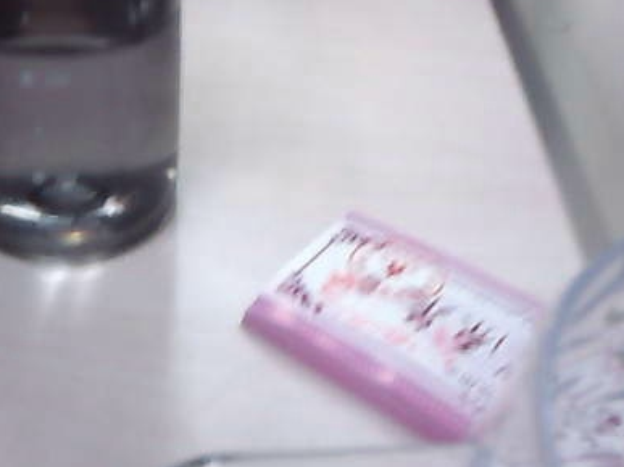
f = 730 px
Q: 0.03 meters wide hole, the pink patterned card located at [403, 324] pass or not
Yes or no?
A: no
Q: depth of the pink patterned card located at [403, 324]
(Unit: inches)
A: around 8.0 inches
